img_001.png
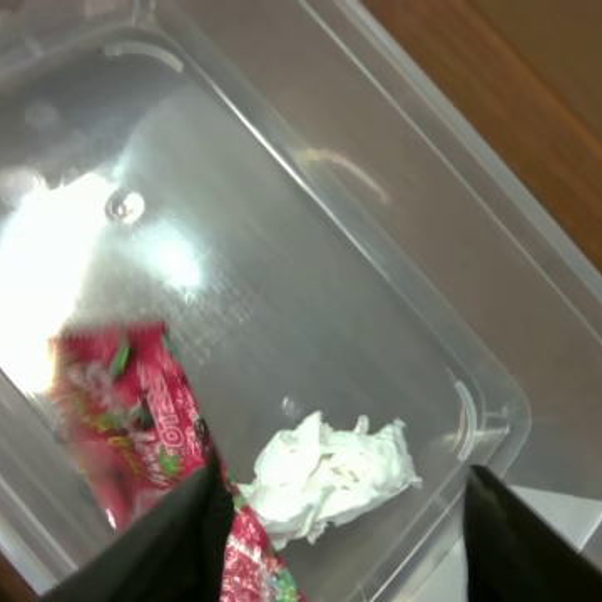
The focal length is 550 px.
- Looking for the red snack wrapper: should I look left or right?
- left
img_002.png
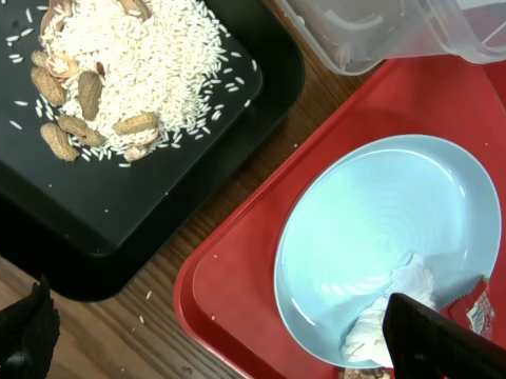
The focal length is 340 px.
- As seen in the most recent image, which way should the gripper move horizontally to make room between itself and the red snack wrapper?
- left
